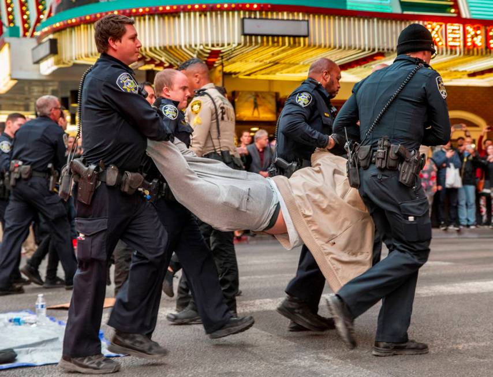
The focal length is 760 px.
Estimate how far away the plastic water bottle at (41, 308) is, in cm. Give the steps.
Endpoints: (40, 293), (40, 319)
Real size ≈ 21.2 cm
Size in the image = 319 - 293 = 26 px
Depth = focal length × real size / size in the image = 760 × 21.2 / 26 = 619.7 cm
